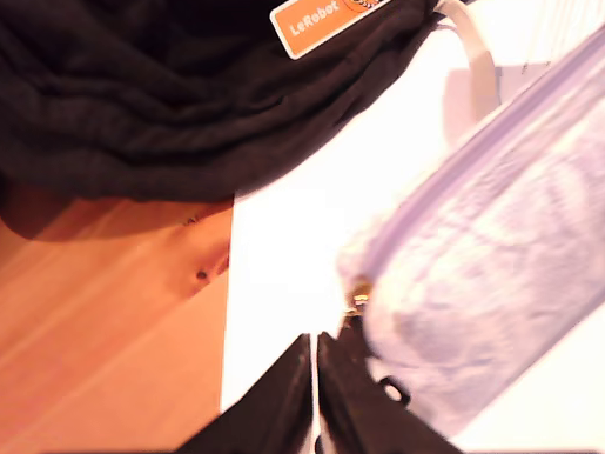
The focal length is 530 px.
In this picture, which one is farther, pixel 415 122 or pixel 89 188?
pixel 415 122

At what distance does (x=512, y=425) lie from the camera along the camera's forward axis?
215mm

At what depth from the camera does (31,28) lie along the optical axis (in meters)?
0.282

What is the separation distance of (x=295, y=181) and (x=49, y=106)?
0.138 m

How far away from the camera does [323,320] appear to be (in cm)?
25.9

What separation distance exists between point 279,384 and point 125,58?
0.240 metres

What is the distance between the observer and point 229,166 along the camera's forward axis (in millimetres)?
308

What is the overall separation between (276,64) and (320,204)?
0.127 metres

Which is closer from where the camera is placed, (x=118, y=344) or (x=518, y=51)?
(x=118, y=344)

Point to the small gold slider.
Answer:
(358, 291)

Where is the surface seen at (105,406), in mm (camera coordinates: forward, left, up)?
(256, 95, -87)

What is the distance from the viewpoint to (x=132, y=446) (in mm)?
242

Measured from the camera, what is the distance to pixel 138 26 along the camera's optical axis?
31.6 cm

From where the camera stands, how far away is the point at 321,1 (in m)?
0.378

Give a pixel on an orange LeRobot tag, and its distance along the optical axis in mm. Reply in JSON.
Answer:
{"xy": [335, 5], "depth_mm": 381}

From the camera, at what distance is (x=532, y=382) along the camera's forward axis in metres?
0.223

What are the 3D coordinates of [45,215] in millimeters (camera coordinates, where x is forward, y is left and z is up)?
(341, 165, 7)

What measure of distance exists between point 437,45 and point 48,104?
0.802 ft
